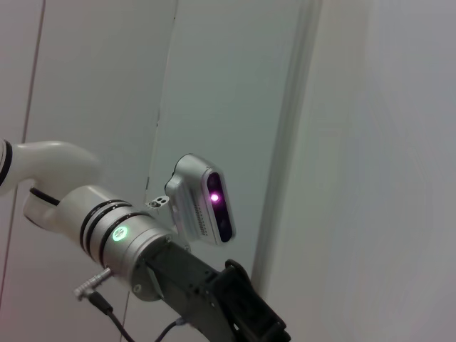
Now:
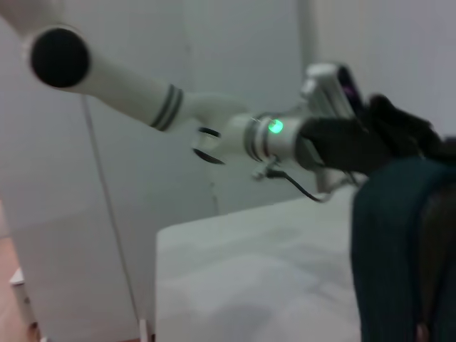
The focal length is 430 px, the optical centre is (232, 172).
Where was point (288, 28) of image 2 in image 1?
[262, 147]
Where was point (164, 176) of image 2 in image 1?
[75, 254]
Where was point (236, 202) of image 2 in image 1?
[146, 311]
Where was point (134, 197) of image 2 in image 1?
[31, 266]
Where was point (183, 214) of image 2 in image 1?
[80, 304]
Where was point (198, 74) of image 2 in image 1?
[154, 159]
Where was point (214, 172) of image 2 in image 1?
hidden
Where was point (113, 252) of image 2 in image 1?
out of view
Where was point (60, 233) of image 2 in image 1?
out of view
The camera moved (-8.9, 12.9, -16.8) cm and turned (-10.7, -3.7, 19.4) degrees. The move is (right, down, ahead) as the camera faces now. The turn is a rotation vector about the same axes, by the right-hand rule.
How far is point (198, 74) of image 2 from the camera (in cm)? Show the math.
In image 1: (154, 159)
Lens distortion: small
Corrected for the turn = (154, 159) rotated by (10.7, 3.7, -19.4) degrees = (167, 102)
Parallax in x = 167 - 198 = -31 px
Pixels from centre = 167 - 232 = -65 px
Depth = (focal length × move right - pixels from centre × move ahead) / parallax = (430 × (-8.9) - (-65) × (-16.8)) / (-31) = (-3827 - 1092) / (-31) = -4919 / (-31) = 158.7 cm
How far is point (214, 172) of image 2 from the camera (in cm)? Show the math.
In image 1: hidden, so can't triangulate
Depth ≈ 171.1 cm
